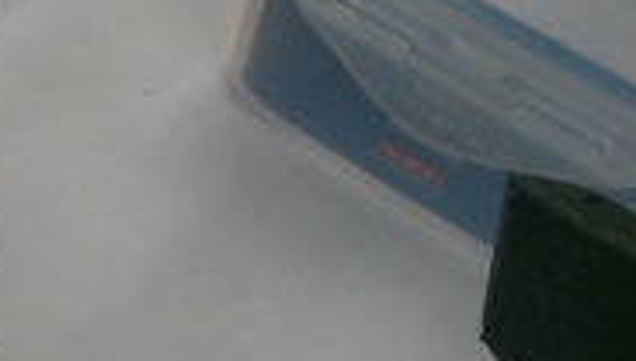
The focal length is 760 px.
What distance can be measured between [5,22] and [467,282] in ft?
0.487

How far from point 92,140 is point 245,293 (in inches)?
2.31

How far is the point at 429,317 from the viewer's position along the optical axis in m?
0.197

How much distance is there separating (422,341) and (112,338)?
7.7 cm

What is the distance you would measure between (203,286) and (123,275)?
20 mm

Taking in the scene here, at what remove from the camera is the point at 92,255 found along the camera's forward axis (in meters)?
0.178

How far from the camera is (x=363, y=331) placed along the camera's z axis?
189mm

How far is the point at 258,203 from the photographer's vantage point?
20.1 cm

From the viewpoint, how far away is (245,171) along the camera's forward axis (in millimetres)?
206

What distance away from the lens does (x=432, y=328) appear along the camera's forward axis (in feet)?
0.640

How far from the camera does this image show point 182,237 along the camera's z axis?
188mm

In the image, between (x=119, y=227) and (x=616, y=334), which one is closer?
(x=616, y=334)

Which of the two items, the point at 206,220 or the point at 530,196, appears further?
the point at 206,220

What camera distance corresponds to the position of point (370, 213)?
211 millimetres

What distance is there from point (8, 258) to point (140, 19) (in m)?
0.090

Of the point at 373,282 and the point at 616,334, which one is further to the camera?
the point at 373,282

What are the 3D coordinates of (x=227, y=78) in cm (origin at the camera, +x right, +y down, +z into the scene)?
(-2.7, -3.0, 22.4)

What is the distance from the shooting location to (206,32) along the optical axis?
0.760ft

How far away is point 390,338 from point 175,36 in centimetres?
10.9

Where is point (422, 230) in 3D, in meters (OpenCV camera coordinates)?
(0.027, 0.014, 0.212)

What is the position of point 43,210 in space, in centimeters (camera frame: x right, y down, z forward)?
(-6.8, 0.7, 18.0)
